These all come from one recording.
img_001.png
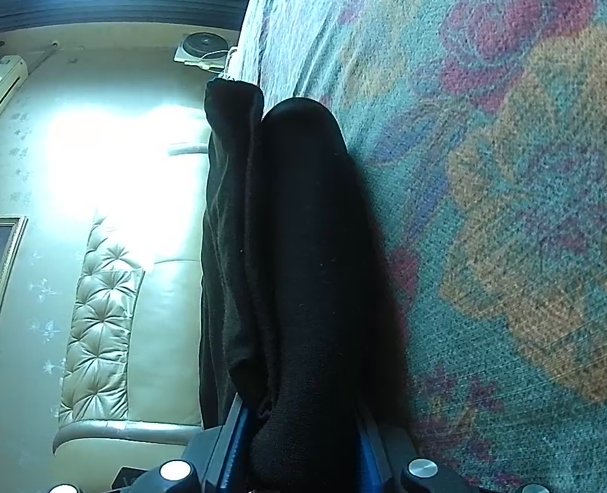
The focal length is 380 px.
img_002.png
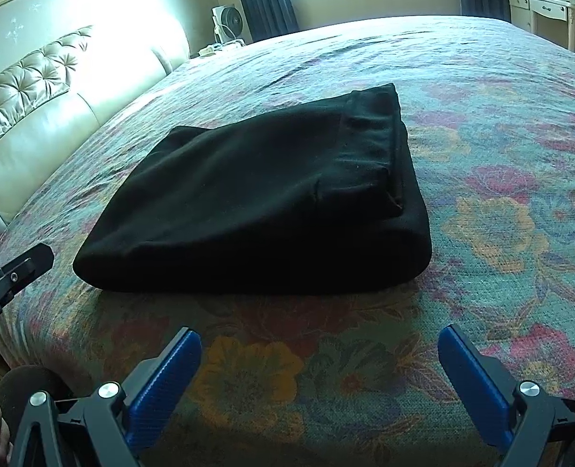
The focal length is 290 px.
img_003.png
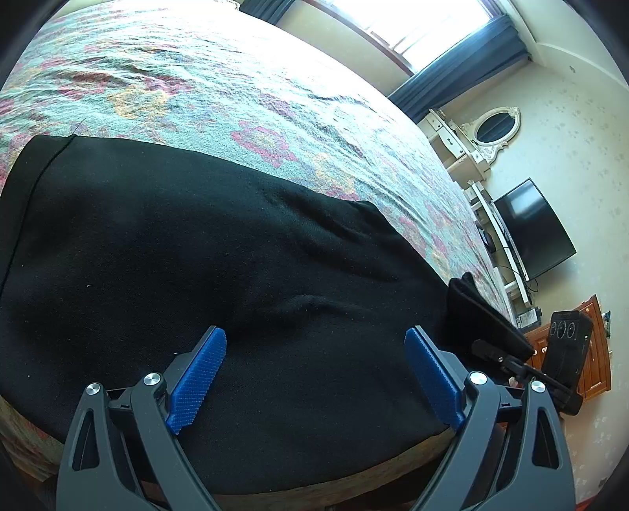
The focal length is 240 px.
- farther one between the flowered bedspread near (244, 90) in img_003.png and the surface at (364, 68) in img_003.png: The surface at (364, 68) in img_003.png
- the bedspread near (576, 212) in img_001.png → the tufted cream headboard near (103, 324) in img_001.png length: 1.52 m
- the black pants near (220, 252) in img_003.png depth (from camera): 0.13 m
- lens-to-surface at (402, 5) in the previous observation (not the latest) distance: 2.11 m
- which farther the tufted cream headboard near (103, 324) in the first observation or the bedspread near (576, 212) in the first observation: The tufted cream headboard
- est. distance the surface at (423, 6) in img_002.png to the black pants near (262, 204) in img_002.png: 3.25 m
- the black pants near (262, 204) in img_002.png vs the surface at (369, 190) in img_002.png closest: The surface at (369, 190) in img_002.png
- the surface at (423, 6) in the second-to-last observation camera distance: 2.05 m
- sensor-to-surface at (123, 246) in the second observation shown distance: 0.21 m
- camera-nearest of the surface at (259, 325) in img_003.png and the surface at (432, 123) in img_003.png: The surface at (259, 325) in img_003.png
